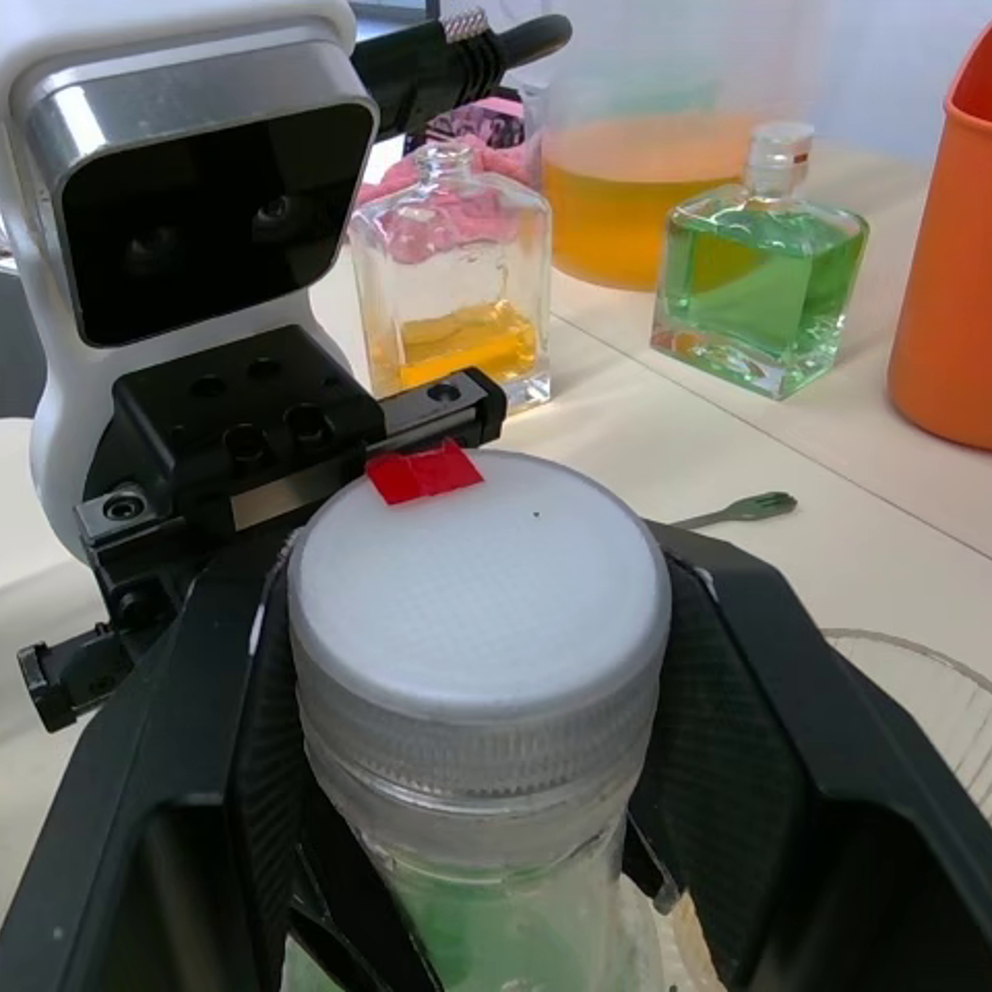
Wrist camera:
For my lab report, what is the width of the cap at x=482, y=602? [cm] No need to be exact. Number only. 3
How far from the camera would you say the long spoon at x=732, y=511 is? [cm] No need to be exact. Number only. 36
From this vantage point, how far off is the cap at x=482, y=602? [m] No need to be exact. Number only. 0.07
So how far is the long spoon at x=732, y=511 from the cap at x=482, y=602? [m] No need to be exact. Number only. 0.32
